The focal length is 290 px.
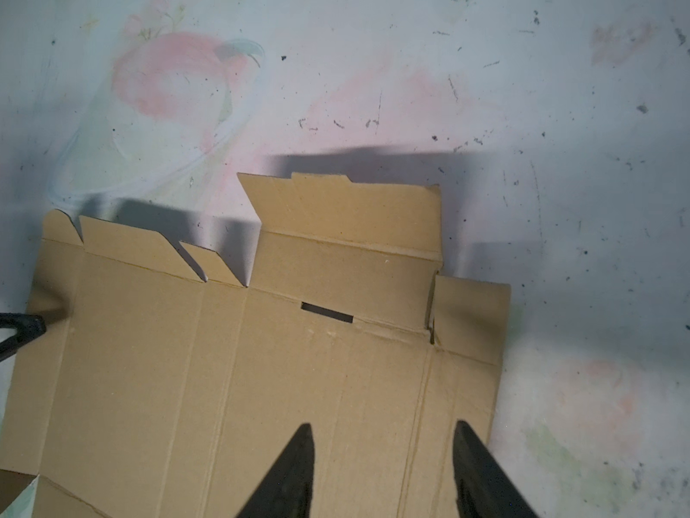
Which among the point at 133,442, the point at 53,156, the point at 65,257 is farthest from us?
the point at 53,156

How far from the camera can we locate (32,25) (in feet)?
1.308

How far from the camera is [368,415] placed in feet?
0.564

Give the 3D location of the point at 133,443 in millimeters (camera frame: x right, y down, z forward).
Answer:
(-166, 137, 248)

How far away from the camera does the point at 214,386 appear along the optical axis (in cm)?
22.2

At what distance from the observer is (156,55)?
0.997 ft

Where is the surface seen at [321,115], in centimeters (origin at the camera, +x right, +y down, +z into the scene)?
(-1.5, -9.7, 22.0)

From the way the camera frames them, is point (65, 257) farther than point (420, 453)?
Yes

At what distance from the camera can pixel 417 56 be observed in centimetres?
19.5

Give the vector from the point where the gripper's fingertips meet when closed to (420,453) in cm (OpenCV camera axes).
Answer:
(3.3, 4.8, 6.5)

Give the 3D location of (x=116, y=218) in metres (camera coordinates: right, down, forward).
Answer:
(-0.207, -0.034, 0.299)

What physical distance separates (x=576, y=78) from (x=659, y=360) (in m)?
0.147

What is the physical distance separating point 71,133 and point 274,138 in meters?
0.253

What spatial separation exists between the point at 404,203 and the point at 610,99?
12.5 centimetres

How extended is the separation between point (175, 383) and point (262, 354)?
0.083 meters

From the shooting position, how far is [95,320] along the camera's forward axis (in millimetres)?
284

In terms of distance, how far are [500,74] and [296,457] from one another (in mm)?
210

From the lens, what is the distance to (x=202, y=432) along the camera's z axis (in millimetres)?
221

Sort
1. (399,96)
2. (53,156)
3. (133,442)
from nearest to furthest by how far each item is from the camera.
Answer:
(399,96)
(133,442)
(53,156)

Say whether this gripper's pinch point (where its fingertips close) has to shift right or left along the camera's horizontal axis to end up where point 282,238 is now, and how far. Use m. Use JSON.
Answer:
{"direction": "left", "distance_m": 0.053}

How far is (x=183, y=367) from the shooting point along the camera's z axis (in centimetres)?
23.6

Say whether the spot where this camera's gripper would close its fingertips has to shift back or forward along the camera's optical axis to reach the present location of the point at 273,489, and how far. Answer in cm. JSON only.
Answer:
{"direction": "back", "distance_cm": 2.4}

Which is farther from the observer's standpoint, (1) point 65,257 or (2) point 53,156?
(2) point 53,156

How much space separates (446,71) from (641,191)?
0.129 meters

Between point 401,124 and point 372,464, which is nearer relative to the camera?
point 372,464

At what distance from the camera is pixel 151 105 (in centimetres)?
29.8

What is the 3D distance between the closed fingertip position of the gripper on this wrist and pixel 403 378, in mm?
80
